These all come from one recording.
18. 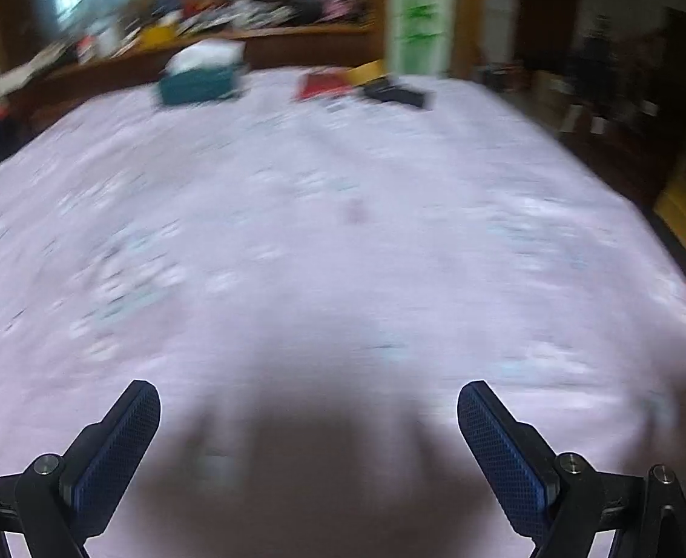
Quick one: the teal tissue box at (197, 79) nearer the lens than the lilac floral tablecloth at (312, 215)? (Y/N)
N
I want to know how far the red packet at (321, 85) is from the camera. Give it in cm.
The camera is 55 cm from the red packet at (321, 85).
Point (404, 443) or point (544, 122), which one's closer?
Point (404, 443) is closer.
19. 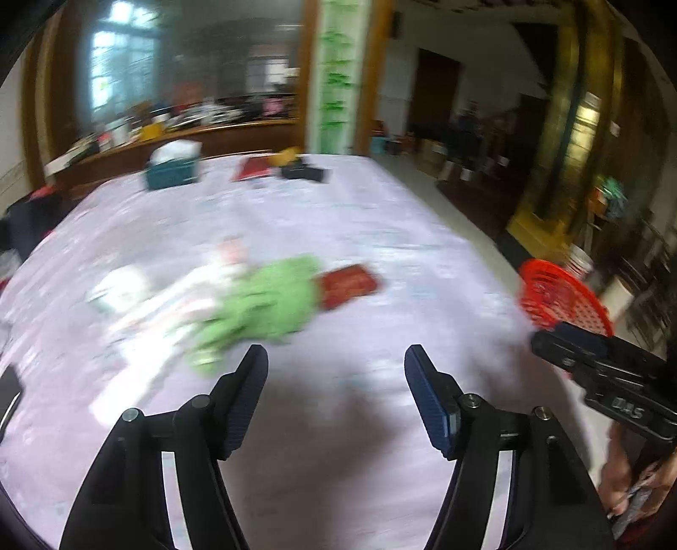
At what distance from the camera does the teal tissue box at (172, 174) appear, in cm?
Looks like 47 cm.
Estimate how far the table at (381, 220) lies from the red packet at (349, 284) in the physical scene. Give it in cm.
Around 21 cm, point to point.
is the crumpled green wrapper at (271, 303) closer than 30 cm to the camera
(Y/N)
Y
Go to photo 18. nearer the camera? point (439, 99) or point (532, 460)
That's point (532, 460).
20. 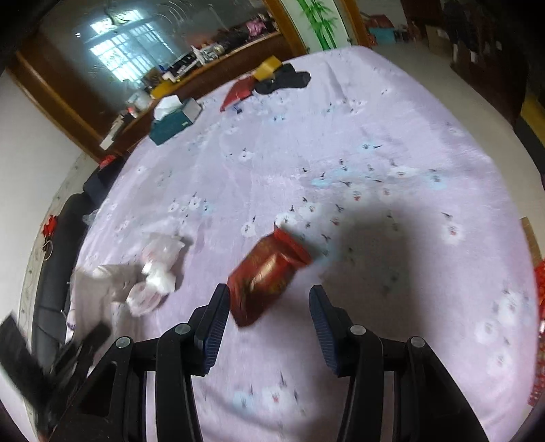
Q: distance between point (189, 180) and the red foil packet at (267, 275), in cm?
Roughly 24 cm.
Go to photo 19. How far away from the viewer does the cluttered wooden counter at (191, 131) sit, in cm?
Maybe 69 cm.
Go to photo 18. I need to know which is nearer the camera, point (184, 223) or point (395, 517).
Should be point (395, 517).
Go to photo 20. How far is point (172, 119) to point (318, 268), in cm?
I'd say 51 cm.
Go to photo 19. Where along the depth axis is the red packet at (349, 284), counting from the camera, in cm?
26 cm from the camera.
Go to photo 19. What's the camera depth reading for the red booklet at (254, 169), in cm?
It's 54 cm away.
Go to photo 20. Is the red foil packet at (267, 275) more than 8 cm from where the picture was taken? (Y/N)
Y
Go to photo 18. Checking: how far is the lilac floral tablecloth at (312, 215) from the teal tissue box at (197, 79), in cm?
40 cm or so.
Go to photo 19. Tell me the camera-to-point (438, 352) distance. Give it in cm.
It's about 23 cm away.
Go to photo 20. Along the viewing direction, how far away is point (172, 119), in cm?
Close to 43 cm.
